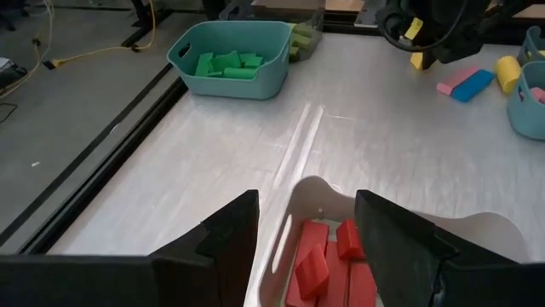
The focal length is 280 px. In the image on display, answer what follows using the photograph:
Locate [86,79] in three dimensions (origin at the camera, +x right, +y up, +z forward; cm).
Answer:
(-180.6, 73.3, 261.3)

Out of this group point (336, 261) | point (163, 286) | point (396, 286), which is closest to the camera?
point (163, 286)

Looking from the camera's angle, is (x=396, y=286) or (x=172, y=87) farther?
(x=172, y=87)

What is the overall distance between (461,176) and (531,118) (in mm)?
123

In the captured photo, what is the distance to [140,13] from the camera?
3179mm

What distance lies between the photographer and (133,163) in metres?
0.442

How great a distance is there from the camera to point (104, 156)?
439 mm

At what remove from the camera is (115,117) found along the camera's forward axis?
85.62 inches

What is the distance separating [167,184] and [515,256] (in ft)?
1.326

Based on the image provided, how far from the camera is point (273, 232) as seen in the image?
34.0cm

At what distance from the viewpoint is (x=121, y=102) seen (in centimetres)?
229.5

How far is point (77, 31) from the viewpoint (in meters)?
3.340

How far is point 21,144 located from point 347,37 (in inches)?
101.34

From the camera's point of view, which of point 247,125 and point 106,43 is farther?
point 106,43

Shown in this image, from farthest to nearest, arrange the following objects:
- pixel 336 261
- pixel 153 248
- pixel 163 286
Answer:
pixel 153 248 > pixel 336 261 > pixel 163 286

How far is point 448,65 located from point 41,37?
14.619 feet

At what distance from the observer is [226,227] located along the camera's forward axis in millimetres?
74

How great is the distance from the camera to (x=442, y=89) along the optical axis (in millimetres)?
465

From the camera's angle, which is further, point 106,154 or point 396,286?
point 106,154

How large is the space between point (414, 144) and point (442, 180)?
0.068m

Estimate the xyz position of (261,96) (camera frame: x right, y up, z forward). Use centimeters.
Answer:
(-2.4, 10.7, 49.6)

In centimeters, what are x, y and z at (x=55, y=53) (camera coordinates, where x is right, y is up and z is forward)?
(-244.9, 114.9, 304.4)

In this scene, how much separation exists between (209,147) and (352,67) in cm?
32.2
